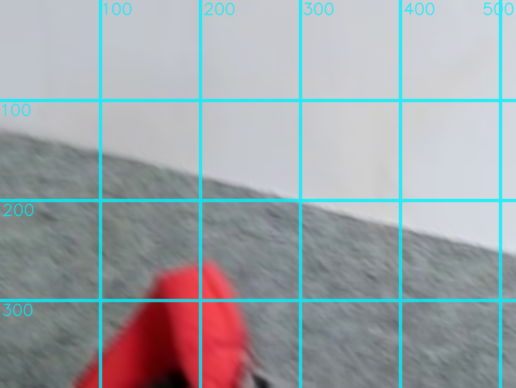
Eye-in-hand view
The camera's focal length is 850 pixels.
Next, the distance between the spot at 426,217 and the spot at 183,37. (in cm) 10.8
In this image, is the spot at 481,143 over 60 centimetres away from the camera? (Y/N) N
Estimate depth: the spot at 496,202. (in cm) 27.9
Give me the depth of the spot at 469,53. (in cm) 29.6
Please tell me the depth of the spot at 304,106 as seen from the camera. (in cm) 30.6
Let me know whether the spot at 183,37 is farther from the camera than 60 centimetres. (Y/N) N
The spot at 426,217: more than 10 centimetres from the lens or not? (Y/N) Y
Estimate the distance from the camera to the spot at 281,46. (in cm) 30.3
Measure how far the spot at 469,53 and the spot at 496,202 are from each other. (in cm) 5.3
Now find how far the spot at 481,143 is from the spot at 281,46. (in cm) 7.7
